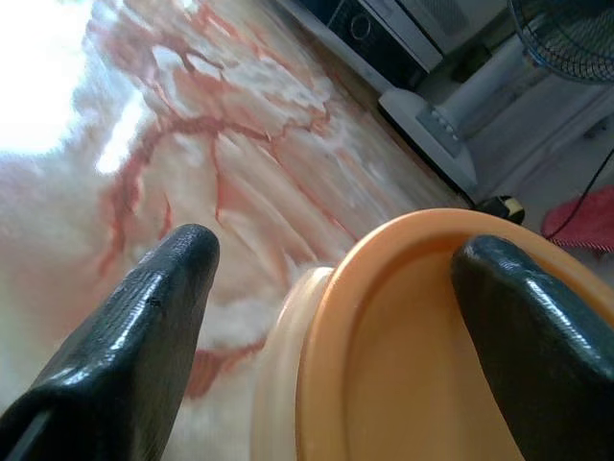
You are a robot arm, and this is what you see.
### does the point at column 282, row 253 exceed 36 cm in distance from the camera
No.

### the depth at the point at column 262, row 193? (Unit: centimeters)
25.1 cm.

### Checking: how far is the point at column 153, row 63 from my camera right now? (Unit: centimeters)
25.8 cm.

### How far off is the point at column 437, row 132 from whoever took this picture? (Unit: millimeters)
728 mm.

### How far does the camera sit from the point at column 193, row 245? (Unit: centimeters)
9.0 cm.

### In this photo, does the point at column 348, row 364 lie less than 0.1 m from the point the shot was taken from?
Yes.

